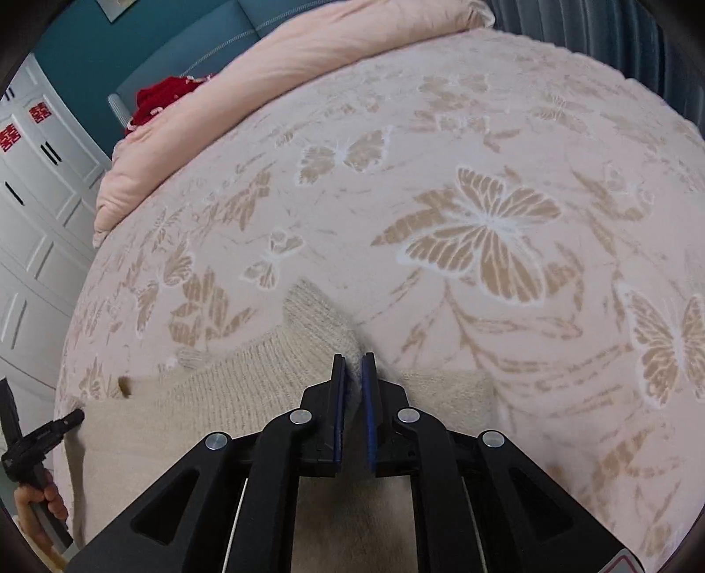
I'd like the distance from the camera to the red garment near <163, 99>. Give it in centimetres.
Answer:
72.1 cm
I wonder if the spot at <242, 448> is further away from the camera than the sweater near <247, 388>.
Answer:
nope
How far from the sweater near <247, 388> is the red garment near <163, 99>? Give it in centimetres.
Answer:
130.1 cm
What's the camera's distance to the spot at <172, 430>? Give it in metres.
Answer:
0.167 m
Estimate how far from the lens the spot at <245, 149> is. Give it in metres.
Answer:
0.446 m
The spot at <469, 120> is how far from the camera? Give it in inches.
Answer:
10.2 in
